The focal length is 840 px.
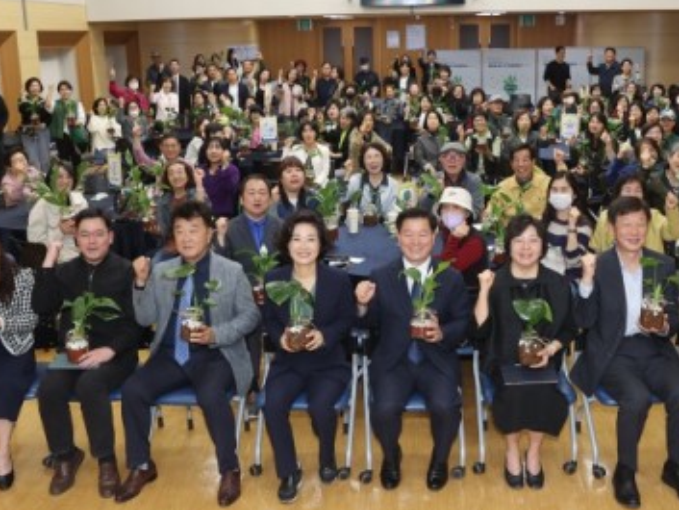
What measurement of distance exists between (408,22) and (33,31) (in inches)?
321

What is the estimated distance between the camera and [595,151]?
8.88 metres

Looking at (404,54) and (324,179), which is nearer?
(324,179)

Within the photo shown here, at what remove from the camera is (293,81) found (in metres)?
15.7

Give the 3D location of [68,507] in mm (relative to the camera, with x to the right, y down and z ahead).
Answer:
(-1402, 1304, 4397)

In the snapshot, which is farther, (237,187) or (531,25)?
(531,25)

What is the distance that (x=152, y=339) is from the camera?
4.85 m

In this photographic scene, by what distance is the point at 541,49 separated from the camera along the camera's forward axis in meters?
18.5

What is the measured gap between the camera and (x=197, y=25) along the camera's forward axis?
19170mm

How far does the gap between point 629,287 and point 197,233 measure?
2.32 m

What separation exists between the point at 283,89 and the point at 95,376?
1087 centimetres

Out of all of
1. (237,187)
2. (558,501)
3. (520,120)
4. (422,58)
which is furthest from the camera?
(422,58)

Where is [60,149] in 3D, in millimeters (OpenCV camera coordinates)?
(-3930, -1493, 11943)

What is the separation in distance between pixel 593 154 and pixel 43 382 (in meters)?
6.25

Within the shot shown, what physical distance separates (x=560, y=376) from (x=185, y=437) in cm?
226

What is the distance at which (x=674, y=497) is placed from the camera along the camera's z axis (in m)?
4.24

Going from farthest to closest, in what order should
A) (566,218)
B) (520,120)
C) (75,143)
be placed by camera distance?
(75,143) → (520,120) → (566,218)

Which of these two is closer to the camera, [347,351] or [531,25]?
[347,351]

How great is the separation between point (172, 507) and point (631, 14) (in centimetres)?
1732

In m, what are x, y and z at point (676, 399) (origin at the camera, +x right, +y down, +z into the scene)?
(1.68, 0.72, 4.15)

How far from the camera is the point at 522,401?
4204mm

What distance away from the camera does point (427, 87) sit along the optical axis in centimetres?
1562

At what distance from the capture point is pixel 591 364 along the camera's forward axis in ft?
14.3
